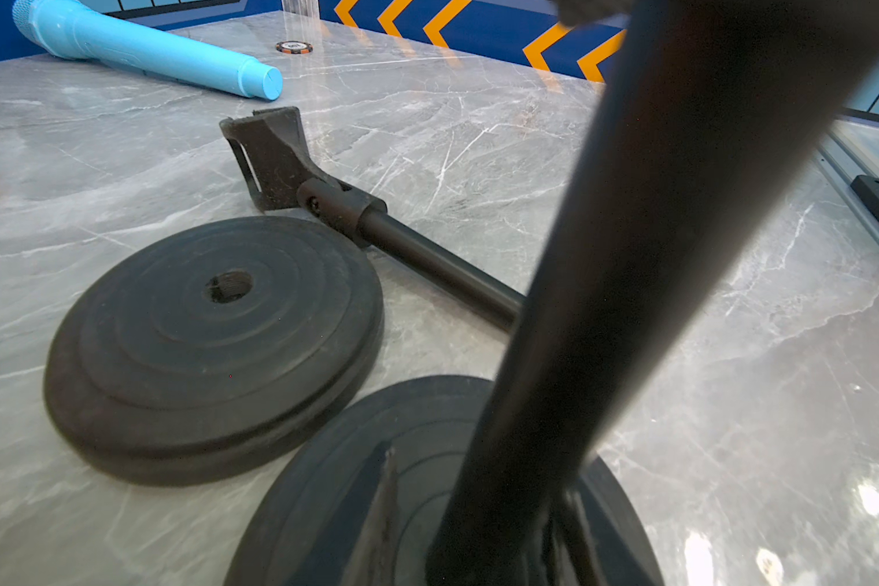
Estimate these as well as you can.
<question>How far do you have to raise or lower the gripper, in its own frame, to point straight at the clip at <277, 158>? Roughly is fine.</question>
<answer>It's 3 centimeters up.</answer>
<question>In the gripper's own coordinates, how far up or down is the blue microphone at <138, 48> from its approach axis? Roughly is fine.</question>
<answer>Shift 8 centimeters up.</answer>
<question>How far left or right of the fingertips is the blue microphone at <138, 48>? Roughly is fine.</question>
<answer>Approximately 28 centimeters left.</answer>
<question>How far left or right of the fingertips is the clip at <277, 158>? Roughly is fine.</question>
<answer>Approximately 10 centimeters left.</answer>
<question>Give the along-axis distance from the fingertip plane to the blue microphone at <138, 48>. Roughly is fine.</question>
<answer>Roughly 30 centimeters ahead of the tips.</answer>
